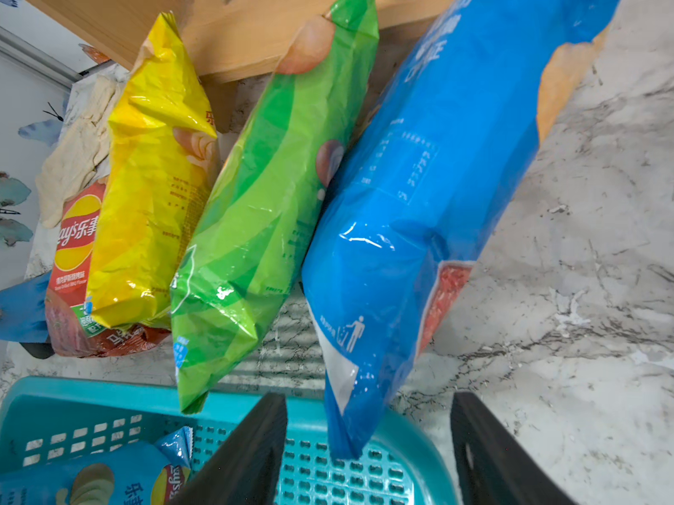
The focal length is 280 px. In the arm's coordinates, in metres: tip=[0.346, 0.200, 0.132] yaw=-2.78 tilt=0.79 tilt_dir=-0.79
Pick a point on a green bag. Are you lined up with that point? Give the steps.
Green bag: at (239, 269)
Going straight down, the gripper lands at: (371, 405)
Error right in the image ≈ -0.070 m
Error up in the image ≈ 0.051 m
Image right, in the arm's axes = (cos(yaw), sin(yaw)) = (cos(-2.78), sin(-2.78)) = (-0.935, -0.354)
Image up, in the arm's axes = (-sin(yaw), cos(yaw)) = (0.354, -0.935)
Move = error right · image right + error up · image up = -0.070 · (-0.935, -0.354) + 0.051 · (0.354, -0.935) = (0.084, -0.023) m
New position = tip + move = (0.346, 0.200) + (0.084, -0.023) = (0.430, 0.177) m
Distance to move = √(0.084² + (-0.023)²) = 0.087 m
Lined up (within 0.02 m)? 0.087 ≥ 0.02, so no
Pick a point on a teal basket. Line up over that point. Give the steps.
Teal basket: at (62, 418)
Going straight down, the gripper lands at: (371, 405)
Error right in the image ≈ -0.296 m
Error up in the image ≈ -0.047 m
Image right, in the arm's axes = (cos(yaw), sin(yaw)) = (cos(-2.78), sin(-2.78)) = (-0.935, -0.354)
Image up, in the arm's axes = (-sin(yaw), cos(yaw)) = (0.354, -0.935)
Move = error right · image right + error up · image up = -0.296 · (-0.935, -0.354) + (-0.047) · (0.354, -0.935) = (0.260, 0.149) m
New position = tip + move = (0.346, 0.200) + (0.260, 0.149) = (0.606, 0.349) m
Distance to move = √(0.260² + 0.149²) = 0.300 m
Lined up before the move (within 0.02 m)? 0.300 ≥ 0.02, so no
